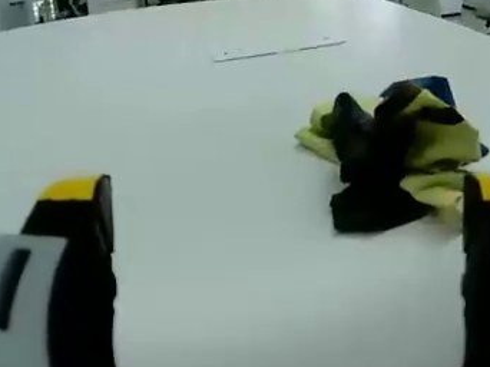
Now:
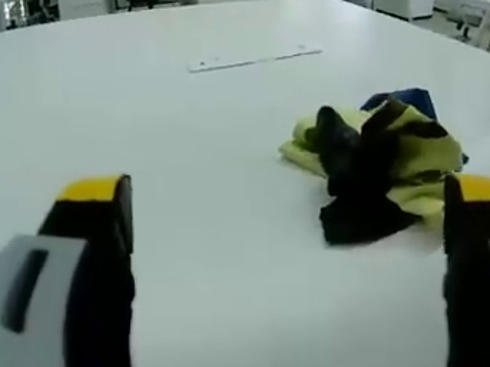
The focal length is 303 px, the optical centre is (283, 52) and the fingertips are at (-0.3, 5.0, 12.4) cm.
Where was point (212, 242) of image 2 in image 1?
[219, 227]
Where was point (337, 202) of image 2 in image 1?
[349, 189]
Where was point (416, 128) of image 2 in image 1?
[432, 113]
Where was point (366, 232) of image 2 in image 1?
[377, 222]
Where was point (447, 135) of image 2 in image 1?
[464, 121]
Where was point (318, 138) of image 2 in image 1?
[334, 124]
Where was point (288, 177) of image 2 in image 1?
[303, 164]
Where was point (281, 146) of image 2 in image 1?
[297, 133]
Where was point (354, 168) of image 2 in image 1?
[370, 154]
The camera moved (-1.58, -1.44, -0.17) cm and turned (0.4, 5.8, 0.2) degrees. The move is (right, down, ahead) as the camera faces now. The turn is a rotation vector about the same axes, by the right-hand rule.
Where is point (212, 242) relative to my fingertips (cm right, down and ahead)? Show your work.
Same point in image 1: (219, 227)
Lens distortion: too large to triangulate
Depth by eye: about 22.0 cm
Right of the camera: about -6.2 cm
Down from the camera: about 16.5 cm
Offset = (right, down, depth) - fingertips = (-6.2, 16.5, 22.0) - (-0.3, 5.0, 12.4) = (-5.9, 11.5, 9.6) cm
Between the fingers? no
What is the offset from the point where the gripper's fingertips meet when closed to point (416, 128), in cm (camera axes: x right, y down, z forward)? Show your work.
Same point in image 1: (432, 113)
Lens distortion: too large to triangulate
Depth by eye: about 25.1 cm
Right of the camera: about 12.0 cm
Down from the camera: about 6.9 cm
Offset = (right, down, depth) - fingertips = (12.0, 6.9, 25.1) - (-0.3, 5.0, 12.4) = (12.3, 1.9, 12.7) cm
Between the fingers? no
